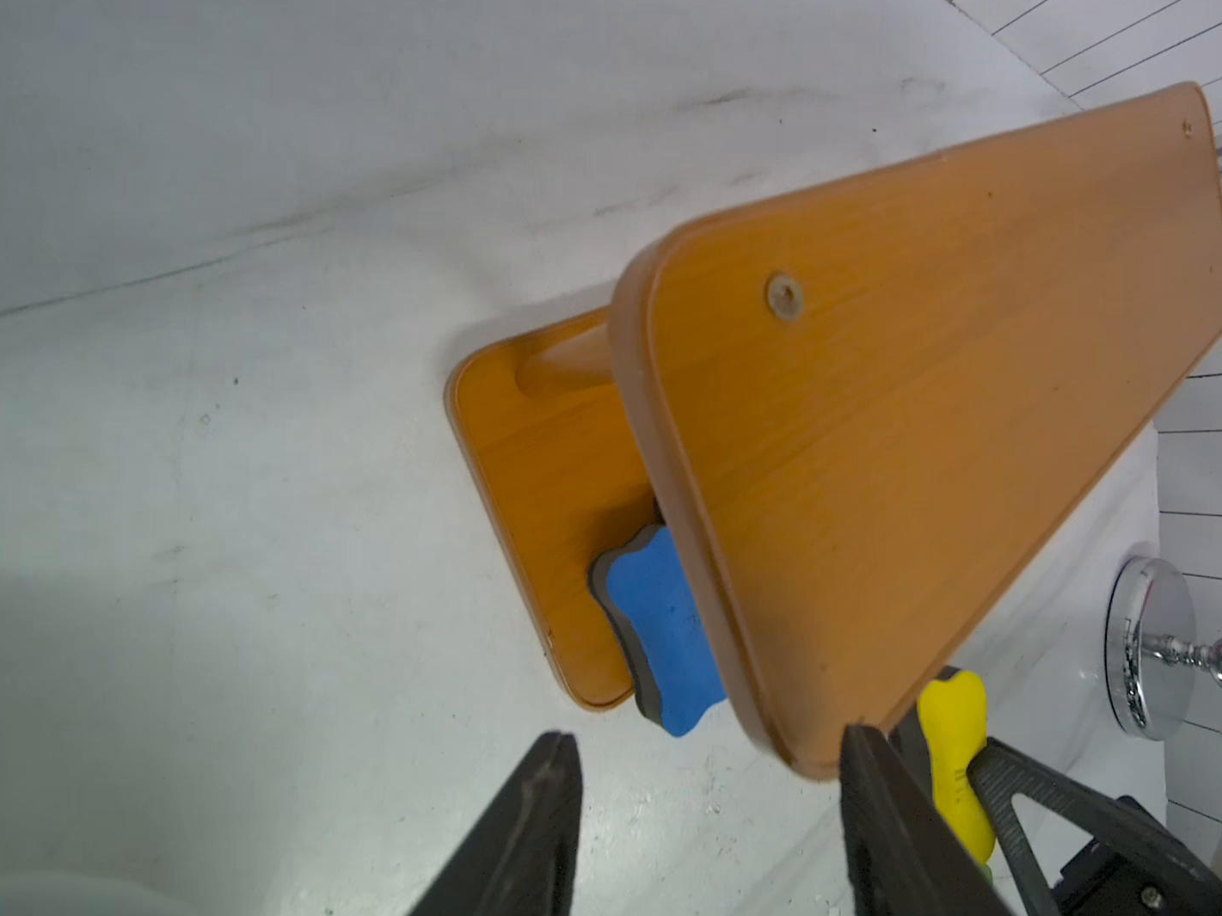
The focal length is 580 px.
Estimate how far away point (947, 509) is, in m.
0.127
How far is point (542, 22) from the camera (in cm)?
23.0
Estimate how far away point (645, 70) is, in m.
0.257
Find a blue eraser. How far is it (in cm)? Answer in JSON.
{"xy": [640, 584], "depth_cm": 20.9}
